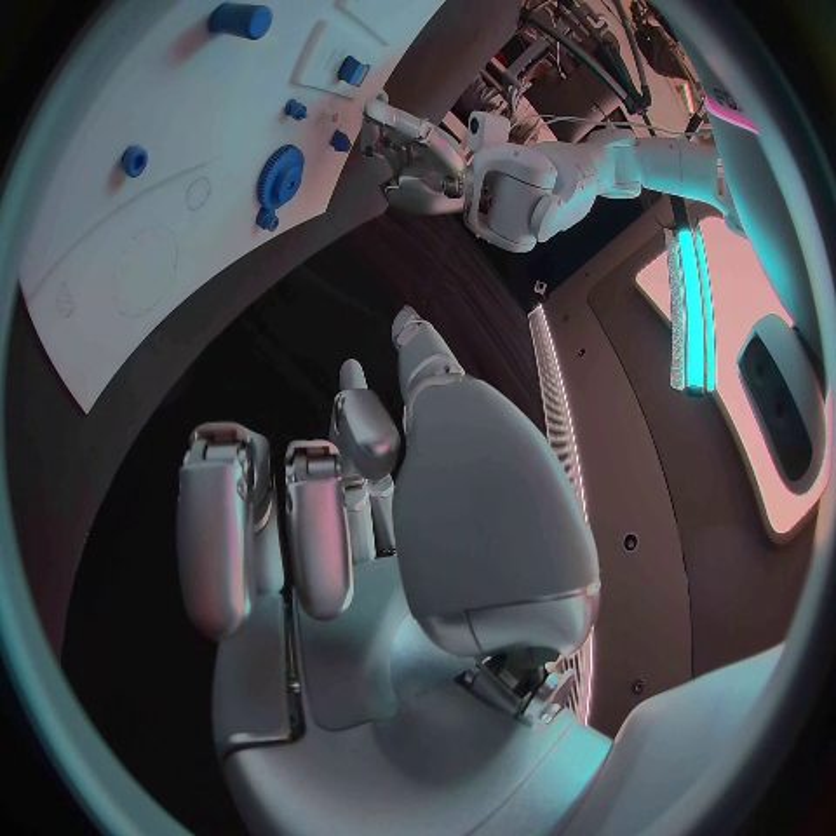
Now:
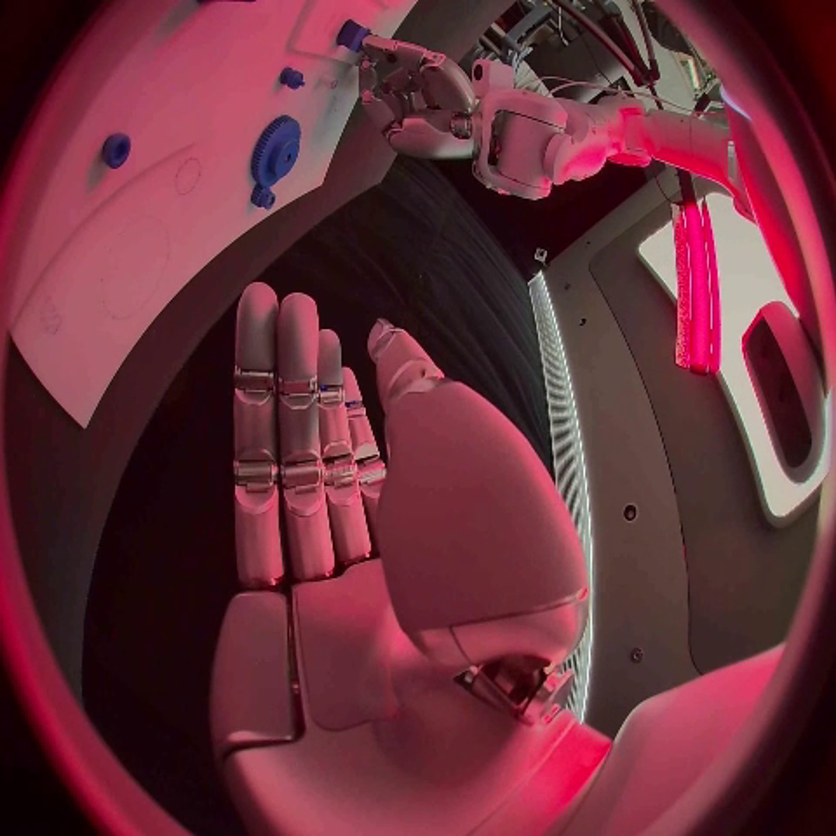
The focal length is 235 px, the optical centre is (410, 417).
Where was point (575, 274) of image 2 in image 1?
[574, 305]
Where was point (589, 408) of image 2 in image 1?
[588, 442]
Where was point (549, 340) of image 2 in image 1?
[549, 374]
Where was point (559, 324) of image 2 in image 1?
[559, 358]
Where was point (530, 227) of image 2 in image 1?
[530, 260]
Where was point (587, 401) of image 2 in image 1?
[586, 434]
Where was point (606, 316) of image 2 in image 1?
[605, 346]
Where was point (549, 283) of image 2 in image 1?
[548, 315]
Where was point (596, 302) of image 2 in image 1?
[595, 333]
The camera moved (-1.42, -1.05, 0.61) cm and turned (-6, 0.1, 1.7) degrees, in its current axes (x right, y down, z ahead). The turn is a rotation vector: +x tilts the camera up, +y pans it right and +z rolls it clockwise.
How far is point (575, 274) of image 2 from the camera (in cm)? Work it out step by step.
In image 1: (574, 305)
Lens distortion: too large to triangulate
Depth by eye ≈ 188.8 cm
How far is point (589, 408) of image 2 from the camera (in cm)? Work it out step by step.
In image 1: (588, 442)
Lens distortion: too large to triangulate
Depth by eye ≈ 138.5 cm
